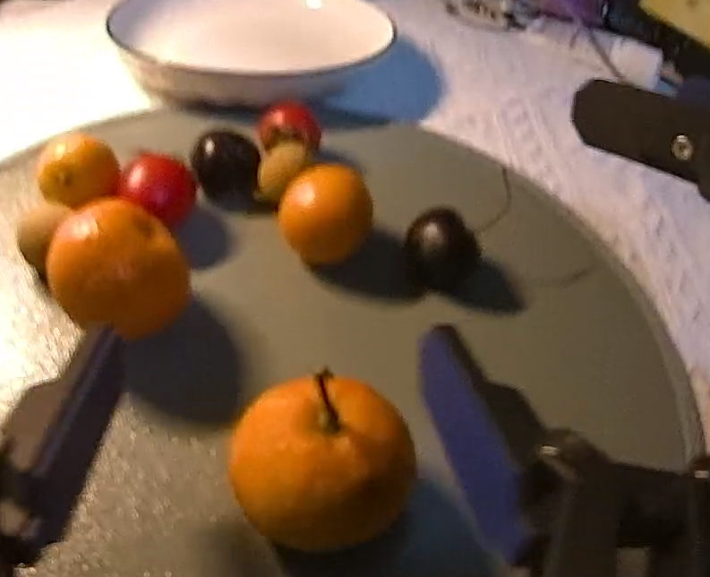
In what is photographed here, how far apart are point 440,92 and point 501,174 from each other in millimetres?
88

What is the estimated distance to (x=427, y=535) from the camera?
0.457ft

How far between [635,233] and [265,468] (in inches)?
8.72

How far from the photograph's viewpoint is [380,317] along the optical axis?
7.44 inches

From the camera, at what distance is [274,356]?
17.1cm

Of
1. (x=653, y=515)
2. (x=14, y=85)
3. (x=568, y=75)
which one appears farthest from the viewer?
(x=568, y=75)

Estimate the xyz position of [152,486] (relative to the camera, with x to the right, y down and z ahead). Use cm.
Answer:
(-5.2, 5.5, 13.5)

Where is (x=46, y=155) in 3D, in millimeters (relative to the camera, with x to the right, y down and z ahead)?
(-112, -46, 172)

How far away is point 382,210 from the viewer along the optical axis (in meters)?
0.228

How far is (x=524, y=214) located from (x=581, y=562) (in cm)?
20.1

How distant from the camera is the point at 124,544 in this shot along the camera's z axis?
12.2 cm

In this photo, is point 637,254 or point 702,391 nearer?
point 702,391

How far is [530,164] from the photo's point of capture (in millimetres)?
280

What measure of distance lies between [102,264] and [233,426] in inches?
2.32

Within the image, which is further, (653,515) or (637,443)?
(637,443)

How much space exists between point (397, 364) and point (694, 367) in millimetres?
132

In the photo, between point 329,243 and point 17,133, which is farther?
point 17,133

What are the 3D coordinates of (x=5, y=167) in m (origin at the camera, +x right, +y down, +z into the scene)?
(-0.157, -0.050, 0.207)

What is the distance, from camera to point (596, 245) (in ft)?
0.775

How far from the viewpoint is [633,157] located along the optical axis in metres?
0.128

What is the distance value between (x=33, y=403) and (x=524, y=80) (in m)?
0.363

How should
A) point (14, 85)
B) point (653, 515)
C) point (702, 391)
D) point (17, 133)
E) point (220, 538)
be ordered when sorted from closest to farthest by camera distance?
point (653, 515) → point (220, 538) → point (702, 391) → point (17, 133) → point (14, 85)

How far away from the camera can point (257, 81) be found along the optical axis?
0.244 m
